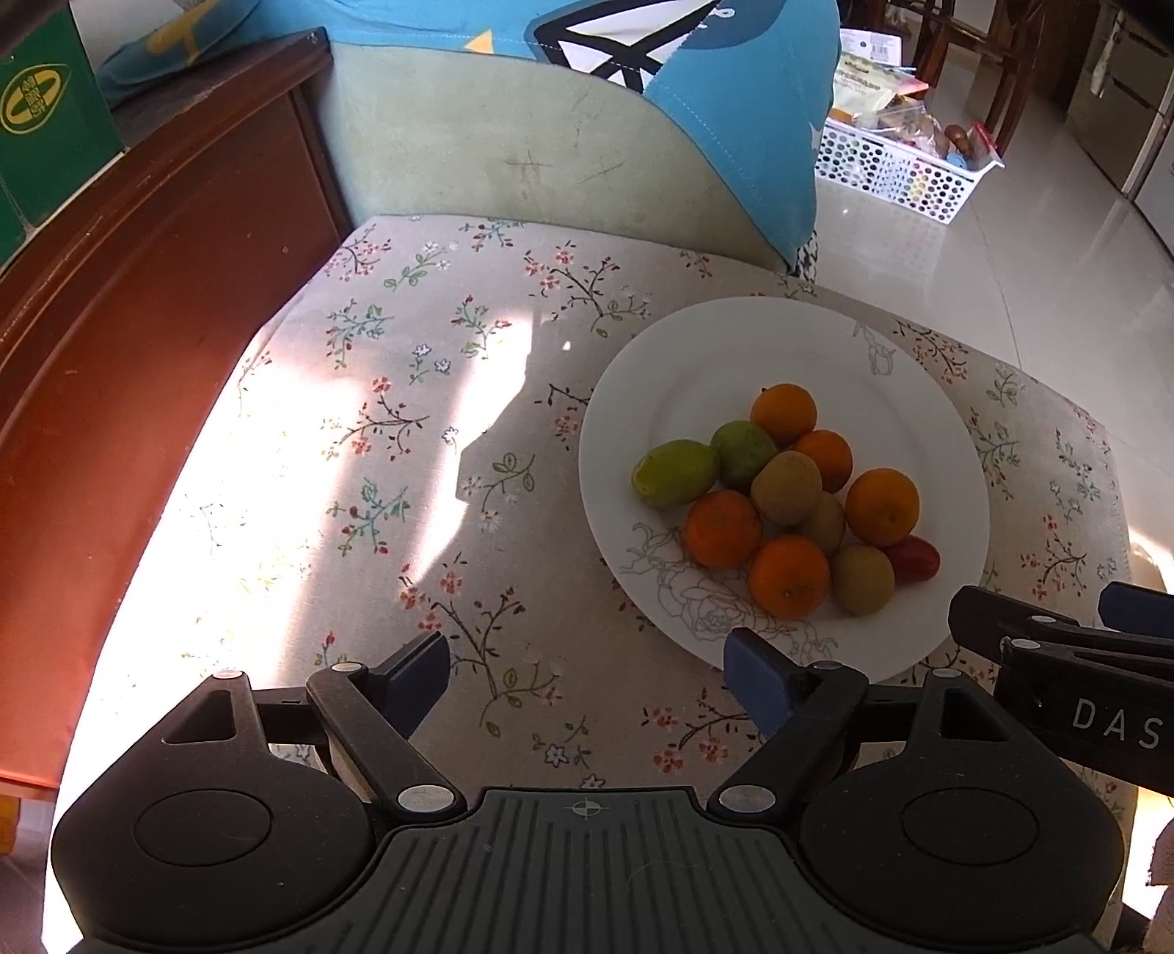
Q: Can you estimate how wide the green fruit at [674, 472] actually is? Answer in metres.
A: 0.036 meters
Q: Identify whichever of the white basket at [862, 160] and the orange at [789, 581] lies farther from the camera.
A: the white basket
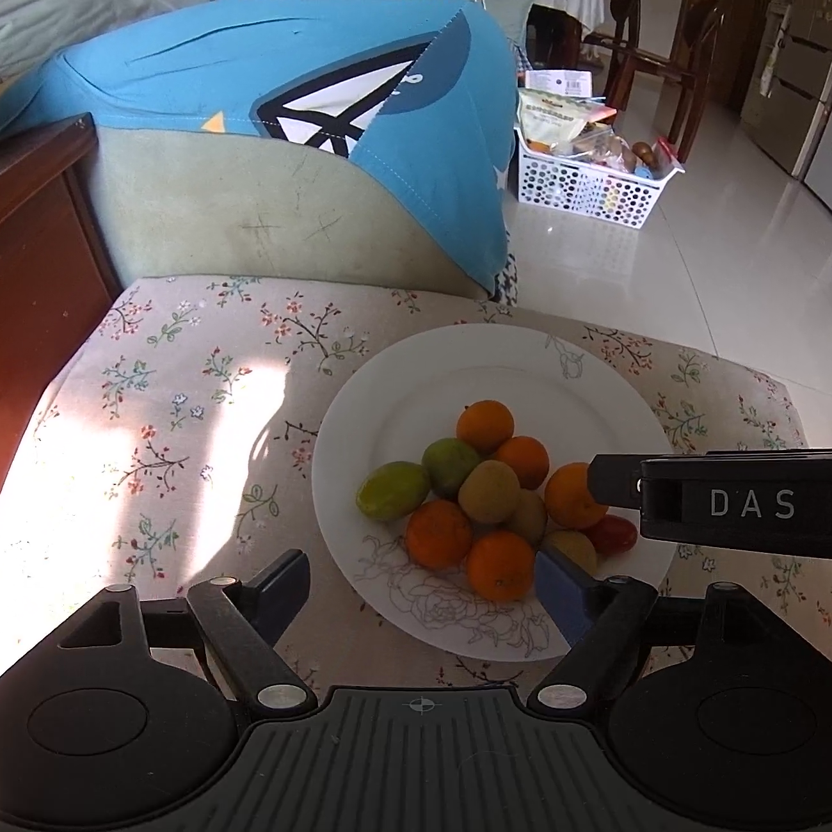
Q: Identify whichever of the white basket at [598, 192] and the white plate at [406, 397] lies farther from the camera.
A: the white basket
